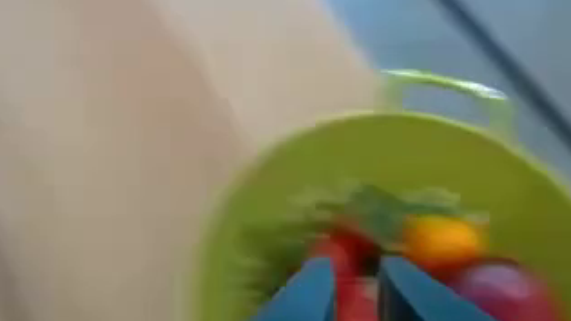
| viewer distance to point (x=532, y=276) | 19.7 cm |
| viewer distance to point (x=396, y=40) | 190.5 cm |
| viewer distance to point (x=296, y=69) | 32.6 cm |
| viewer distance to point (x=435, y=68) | 185.6 cm |
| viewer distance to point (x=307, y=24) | 34.7 cm |
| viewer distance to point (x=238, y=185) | 19.8 cm |
